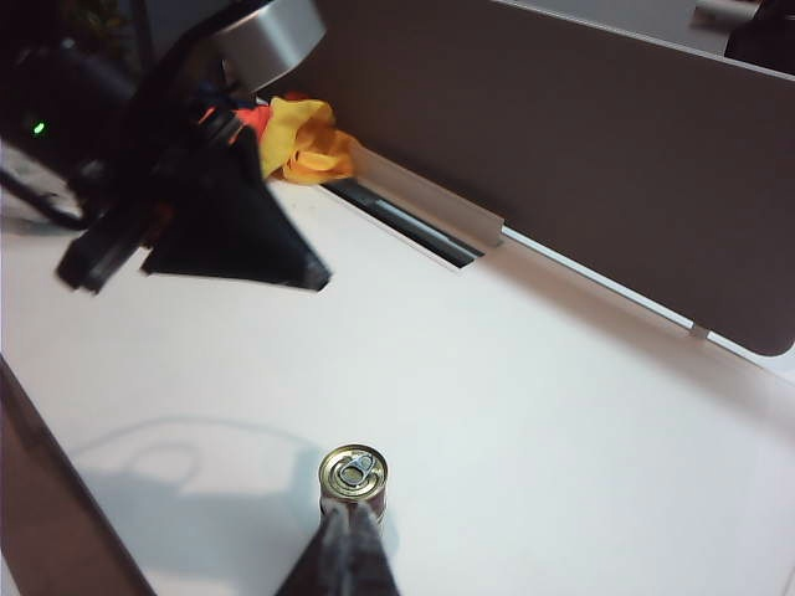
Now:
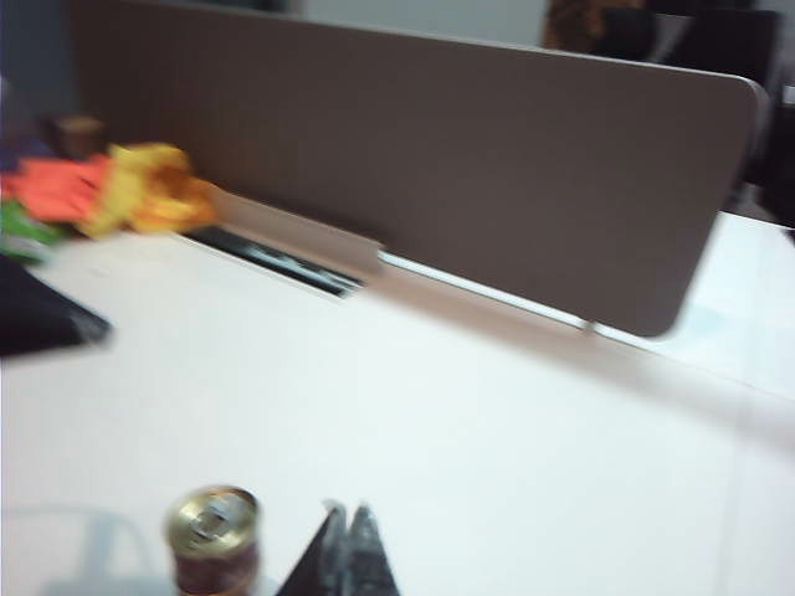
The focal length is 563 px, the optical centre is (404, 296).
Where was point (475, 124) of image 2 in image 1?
[617, 120]
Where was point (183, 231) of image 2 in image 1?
[326, 183]
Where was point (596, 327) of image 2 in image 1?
[708, 334]
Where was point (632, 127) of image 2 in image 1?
[782, 148]
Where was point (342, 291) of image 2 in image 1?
[461, 261]
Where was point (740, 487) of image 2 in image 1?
out of view
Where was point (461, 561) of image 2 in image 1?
[539, 532]
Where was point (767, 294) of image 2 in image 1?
out of view
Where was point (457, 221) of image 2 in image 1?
[583, 210]
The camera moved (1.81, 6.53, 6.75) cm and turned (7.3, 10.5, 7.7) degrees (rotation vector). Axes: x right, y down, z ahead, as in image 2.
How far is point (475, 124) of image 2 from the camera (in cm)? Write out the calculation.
Same point in image 1: (617, 120)
Lens distortion: small
Corrected for the turn = (617, 120) rotated by (-7.3, -10.5, -7.7) degrees = (482, 184)
Shift in y = 184 − 124 = 60 px
Pixels from centre = 184 − 296 = -112 px
Depth = (focal length × move down − pixels from centre × move ahead) / shift = (563 × 6.53 − (-112) × 6.75) / 60 = (3676.39 − (-756)) / 60 = 4432.39 / 60 = 73.9 cm
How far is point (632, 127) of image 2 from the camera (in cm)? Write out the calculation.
Same point in image 1: (782, 148)
Lens distortion: small
Corrected for the turn = (782, 148) rotated by (-7.3, -10.5, -7.7) degrees = (624, 196)
Shift in y = 196 − 127 = 69 px
Pixels from centre = 196 − 296 = -100 px
Depth = (focal length × move down − pixels from centre × move ahead) / shift = (563 × 6.53 − (-100) × 6.75) / 69 = (3676.39 − (-675)) / 69 = 4351.39 / 69 = 63.1 cm
